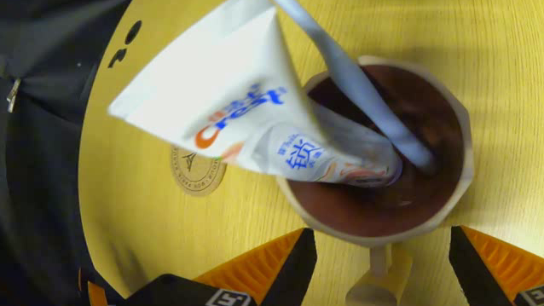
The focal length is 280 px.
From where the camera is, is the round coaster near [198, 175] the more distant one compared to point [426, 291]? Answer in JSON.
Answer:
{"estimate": true}
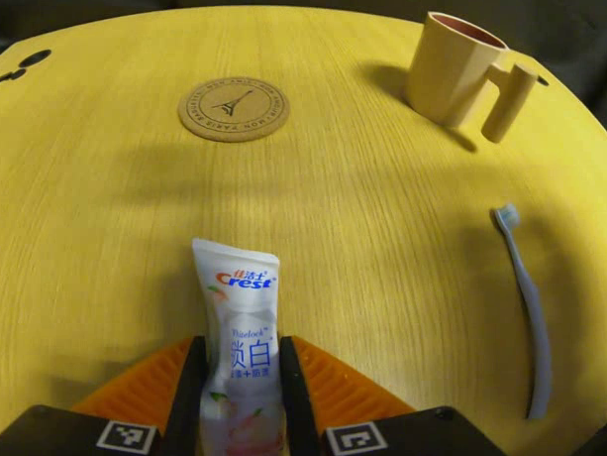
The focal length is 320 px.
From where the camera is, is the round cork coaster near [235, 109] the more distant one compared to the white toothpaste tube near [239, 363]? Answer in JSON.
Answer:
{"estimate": true}
